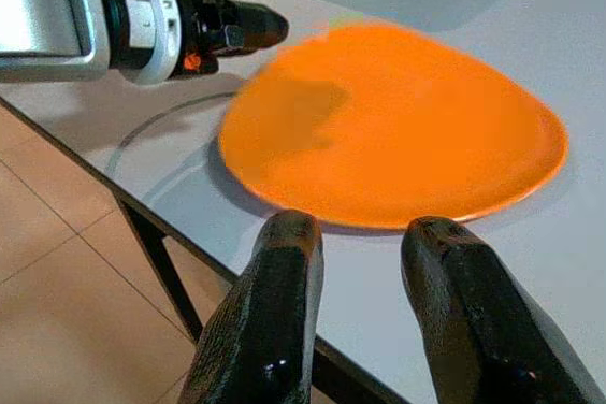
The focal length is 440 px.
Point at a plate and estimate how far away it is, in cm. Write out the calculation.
Position in the image: (393, 120)
Edge pixels: (246, 85), (541, 186)
Size in the image = √((541 - 246)² + (186 - 85)²) = 312 px
Real size ≈ 22.2 cm
Distance from the camera = focal length · real size / size in the image = 440 · 22.2 / 312 = 31.3 cm
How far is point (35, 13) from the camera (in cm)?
18.6
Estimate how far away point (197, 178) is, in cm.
28.2
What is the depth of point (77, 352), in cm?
89.8
